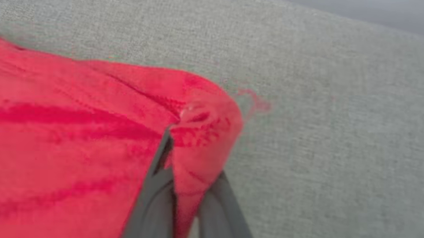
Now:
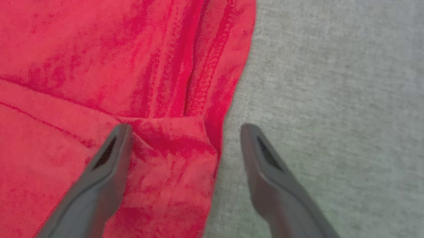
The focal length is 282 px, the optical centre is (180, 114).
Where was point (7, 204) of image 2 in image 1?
out of view
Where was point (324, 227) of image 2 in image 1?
on the gripper
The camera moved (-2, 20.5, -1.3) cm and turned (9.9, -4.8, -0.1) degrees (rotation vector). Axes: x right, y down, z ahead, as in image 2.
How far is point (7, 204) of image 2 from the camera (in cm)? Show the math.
In image 1: out of view, so can't triangulate
Depth by eye ≈ 10.9 cm
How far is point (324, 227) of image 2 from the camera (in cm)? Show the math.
In image 1: it moves with the camera, so can't triangulate
Depth by eye ≈ 6.5 cm
